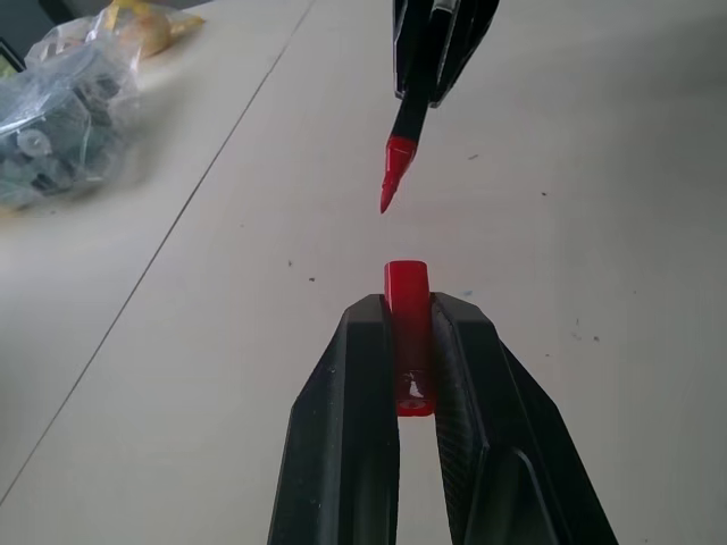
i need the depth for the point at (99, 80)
0.397 m.

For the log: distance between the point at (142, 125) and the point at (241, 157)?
0.157 m.

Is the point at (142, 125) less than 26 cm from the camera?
No.

